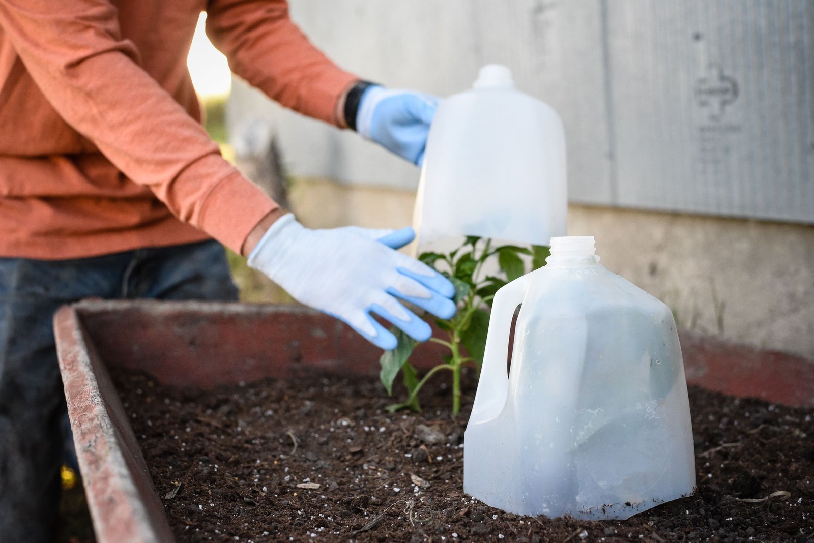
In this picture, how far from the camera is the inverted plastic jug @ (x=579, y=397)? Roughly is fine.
829 mm.
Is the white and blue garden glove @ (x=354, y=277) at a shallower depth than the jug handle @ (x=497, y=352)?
No.
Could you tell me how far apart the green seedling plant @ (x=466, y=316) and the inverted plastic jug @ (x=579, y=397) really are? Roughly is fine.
240 mm.
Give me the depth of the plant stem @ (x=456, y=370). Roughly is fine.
1073 mm.
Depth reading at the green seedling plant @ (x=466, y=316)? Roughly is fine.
1052 mm.
